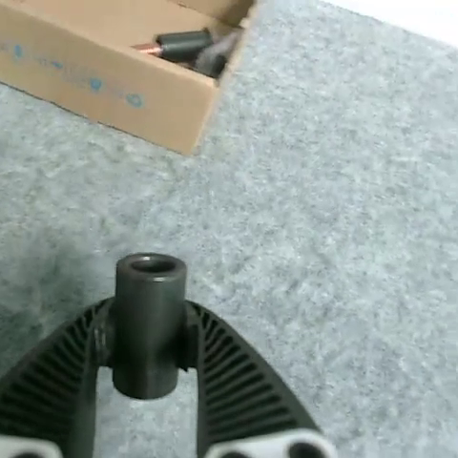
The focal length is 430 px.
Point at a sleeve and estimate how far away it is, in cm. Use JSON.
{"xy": [150, 320], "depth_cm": 10.8}
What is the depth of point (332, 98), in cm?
30.3
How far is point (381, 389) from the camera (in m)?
0.189
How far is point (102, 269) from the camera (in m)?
0.197
